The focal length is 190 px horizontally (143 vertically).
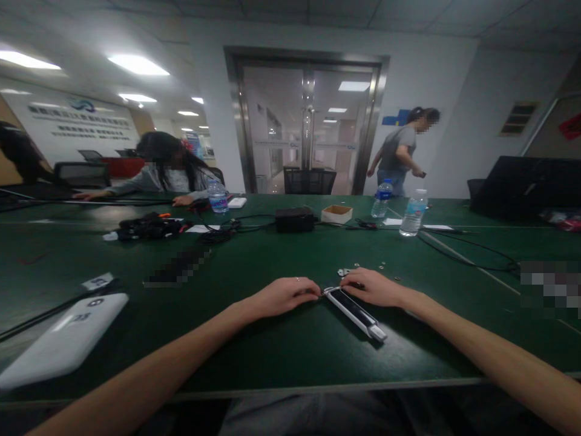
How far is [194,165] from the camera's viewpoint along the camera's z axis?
137.0 cm

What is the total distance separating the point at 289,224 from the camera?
694 mm

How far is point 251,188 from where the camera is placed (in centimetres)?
315.9

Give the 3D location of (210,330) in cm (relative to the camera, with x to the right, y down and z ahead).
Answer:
(-11.1, 21.2, 28.6)

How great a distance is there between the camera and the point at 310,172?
2.816m

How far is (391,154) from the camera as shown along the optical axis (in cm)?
169.4

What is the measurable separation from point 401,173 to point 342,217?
4.427ft

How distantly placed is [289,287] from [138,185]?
1.563 meters

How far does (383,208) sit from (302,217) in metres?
0.405

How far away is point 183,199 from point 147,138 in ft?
1.642

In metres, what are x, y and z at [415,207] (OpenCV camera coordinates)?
(0.429, -0.048, 0.606)

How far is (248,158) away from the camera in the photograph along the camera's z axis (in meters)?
2.921

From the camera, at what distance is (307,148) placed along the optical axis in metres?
2.675

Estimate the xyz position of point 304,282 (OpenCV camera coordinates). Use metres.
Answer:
(0.029, 0.159, 0.351)

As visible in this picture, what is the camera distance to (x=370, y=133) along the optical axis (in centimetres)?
255.4

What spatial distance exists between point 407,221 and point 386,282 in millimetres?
409

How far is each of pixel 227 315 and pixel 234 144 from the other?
2.891 m

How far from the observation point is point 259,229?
2.377 ft
